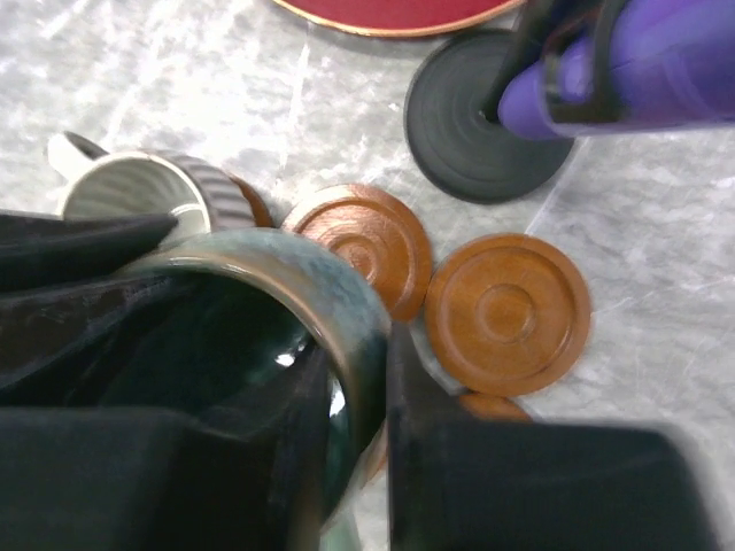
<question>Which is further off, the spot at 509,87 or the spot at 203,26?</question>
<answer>The spot at 203,26</answer>
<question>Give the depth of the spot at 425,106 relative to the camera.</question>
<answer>About 297 mm</answer>
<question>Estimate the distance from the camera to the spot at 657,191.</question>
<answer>About 302 mm</answer>
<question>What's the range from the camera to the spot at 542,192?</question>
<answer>About 308 mm</answer>
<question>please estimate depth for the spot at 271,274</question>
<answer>About 117 mm</answer>
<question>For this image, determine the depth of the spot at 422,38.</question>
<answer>About 310 mm</answer>
